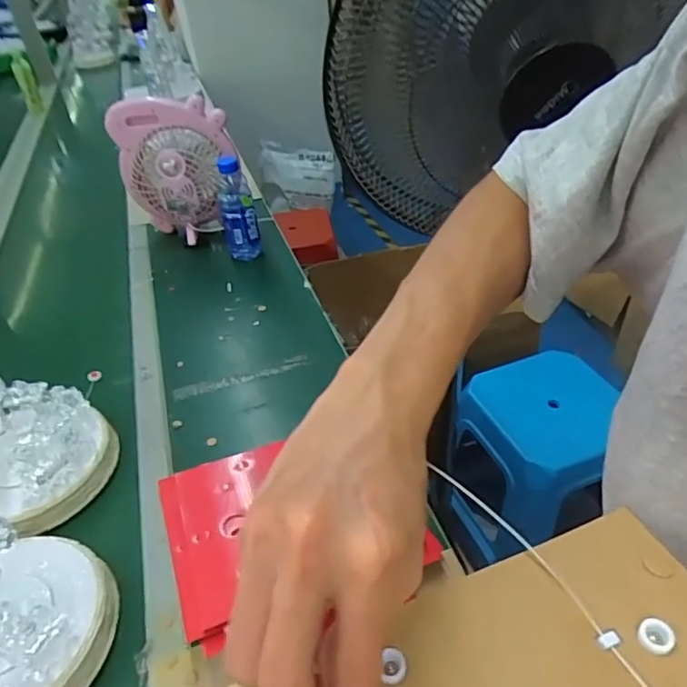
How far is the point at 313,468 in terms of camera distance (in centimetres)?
20.9

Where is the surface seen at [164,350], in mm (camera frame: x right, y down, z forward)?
(-311, 12, 955)

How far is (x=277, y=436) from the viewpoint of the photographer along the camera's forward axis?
0.805m

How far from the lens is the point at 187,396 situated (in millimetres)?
862

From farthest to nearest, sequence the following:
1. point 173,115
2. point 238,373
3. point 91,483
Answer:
point 173,115 > point 238,373 > point 91,483

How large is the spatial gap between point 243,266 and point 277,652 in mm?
1068

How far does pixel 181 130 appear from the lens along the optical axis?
1.169m

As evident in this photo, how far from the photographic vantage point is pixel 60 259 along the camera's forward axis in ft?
5.916

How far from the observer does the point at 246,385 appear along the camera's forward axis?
0.874m

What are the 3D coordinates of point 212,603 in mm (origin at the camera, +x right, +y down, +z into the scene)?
(-130, 258, 545)

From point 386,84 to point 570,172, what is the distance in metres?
0.373

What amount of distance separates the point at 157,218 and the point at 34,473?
76.6 centimetres

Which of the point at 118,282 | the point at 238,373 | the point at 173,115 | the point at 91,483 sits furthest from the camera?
the point at 118,282

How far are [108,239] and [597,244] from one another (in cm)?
182.7

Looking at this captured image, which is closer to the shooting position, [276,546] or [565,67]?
[276,546]

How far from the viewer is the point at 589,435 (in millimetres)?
1084

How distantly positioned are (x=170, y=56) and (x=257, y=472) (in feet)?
7.564

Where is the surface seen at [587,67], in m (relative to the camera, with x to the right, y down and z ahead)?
(0.230, -0.260, 0.519)

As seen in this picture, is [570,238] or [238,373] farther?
[238,373]

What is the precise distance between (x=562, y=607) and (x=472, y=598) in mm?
39

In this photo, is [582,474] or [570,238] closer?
[570,238]

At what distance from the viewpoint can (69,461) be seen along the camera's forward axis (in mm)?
706

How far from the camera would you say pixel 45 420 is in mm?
681
